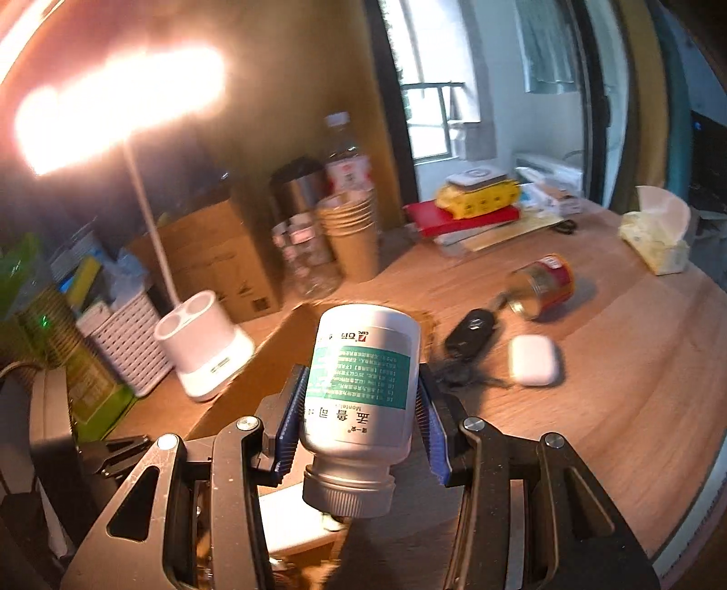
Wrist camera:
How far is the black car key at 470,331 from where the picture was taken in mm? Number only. 254
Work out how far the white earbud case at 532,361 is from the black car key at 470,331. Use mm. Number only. 69
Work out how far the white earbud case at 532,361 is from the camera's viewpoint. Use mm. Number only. 202
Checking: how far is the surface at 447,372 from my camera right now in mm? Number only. 235
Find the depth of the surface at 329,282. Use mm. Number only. 373
